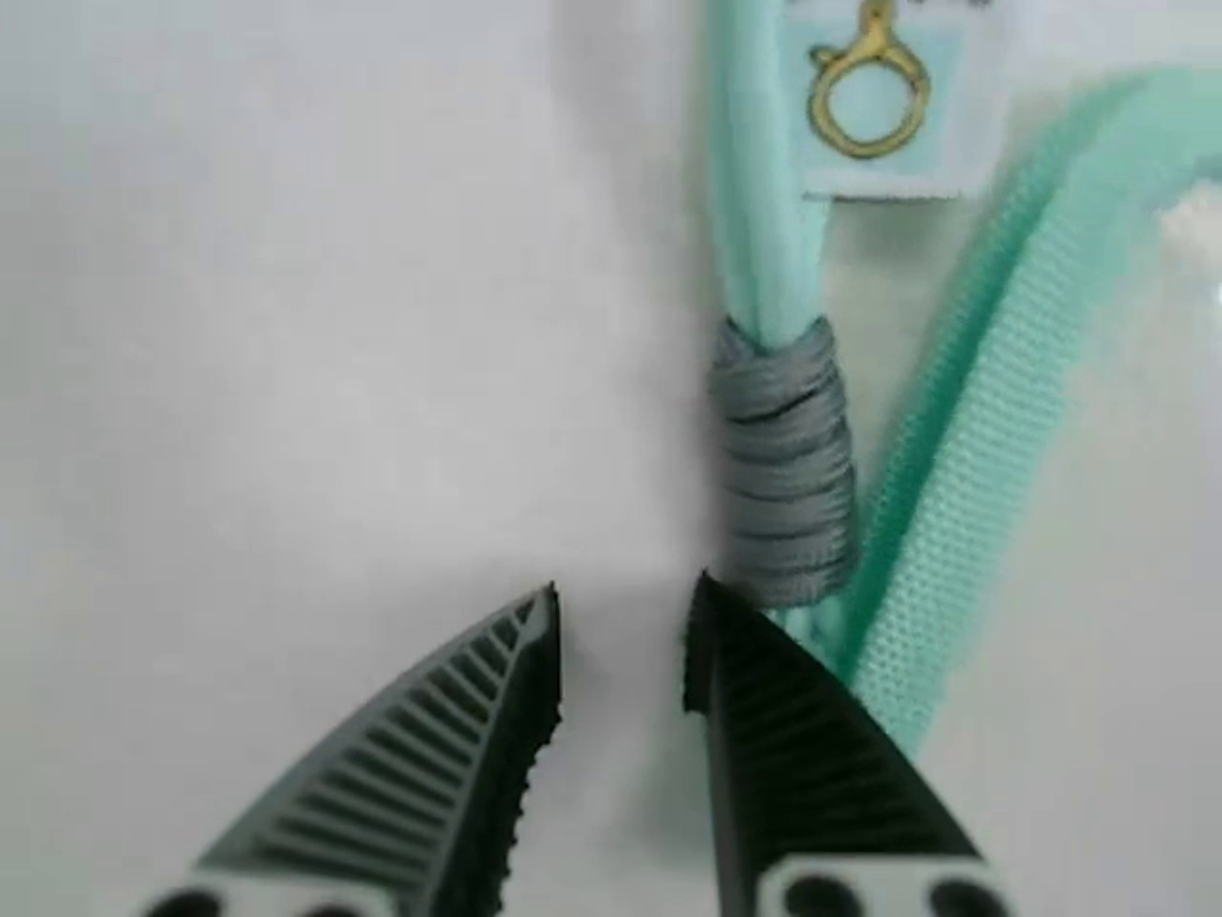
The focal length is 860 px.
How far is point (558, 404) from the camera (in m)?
0.134
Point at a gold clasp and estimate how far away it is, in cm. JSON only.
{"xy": [869, 86], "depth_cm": 11.5}
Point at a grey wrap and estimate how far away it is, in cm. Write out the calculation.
Pixel: (779, 459)
Edge pixels: (776, 348), (795, 606)
Size in pixels = sqrt((795 - 776)^2 + (606 - 348)^2) = 259 px
Real size: about 4.0 cm
Depth = focal length * real size / size in pixels = 860 * 4.0 / 259 = 13.3 cm
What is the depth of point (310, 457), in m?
0.138
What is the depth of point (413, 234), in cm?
12.7
